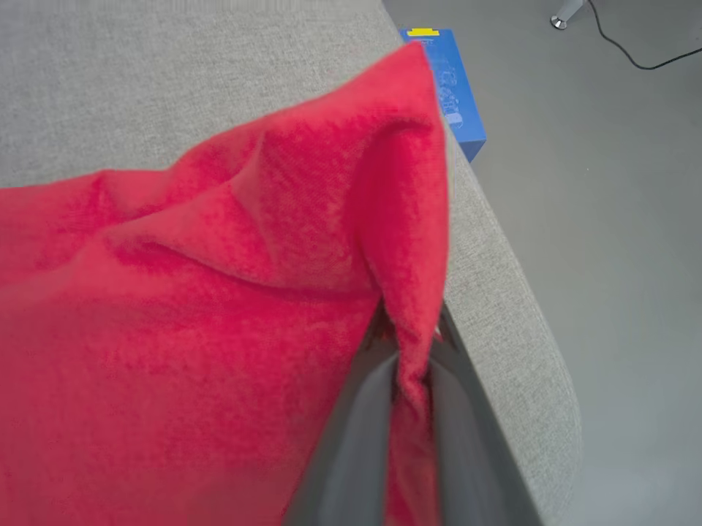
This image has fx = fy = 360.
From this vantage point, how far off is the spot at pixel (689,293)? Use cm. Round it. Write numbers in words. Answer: Seventy-five centimetres.
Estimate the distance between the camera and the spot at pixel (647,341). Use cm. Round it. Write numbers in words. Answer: Seventy-one centimetres.
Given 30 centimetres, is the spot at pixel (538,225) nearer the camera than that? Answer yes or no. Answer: No.
